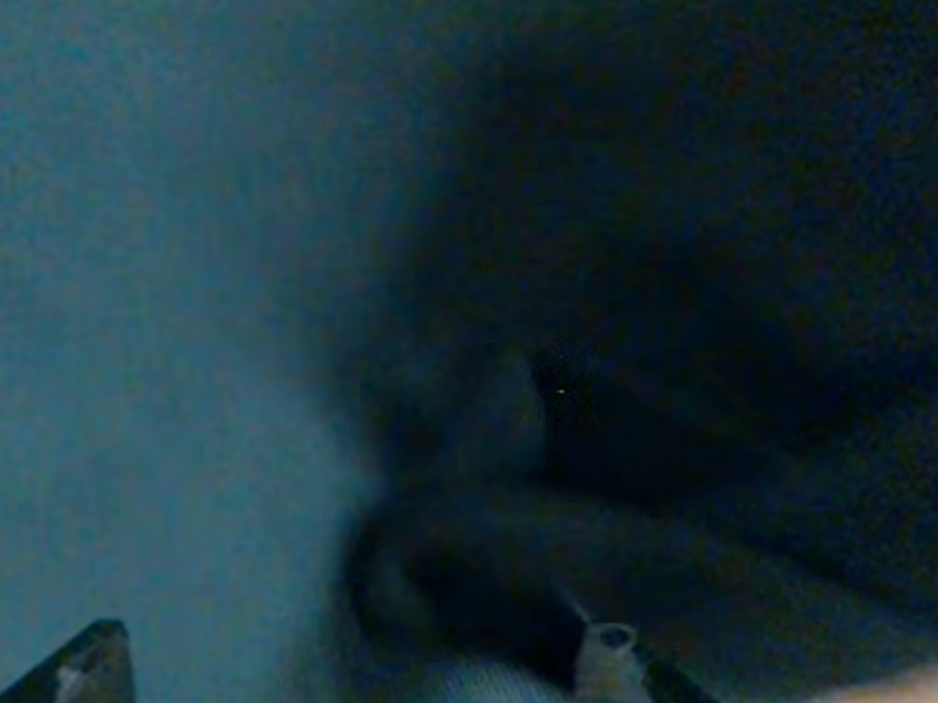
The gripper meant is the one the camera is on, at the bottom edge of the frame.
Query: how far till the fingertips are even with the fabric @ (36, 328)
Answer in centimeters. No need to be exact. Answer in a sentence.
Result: The forward offset of the fabric @ (36, 328) from the gripper's fingertips along the tool axis is 7 cm.
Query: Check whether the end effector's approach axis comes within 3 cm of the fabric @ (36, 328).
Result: No.
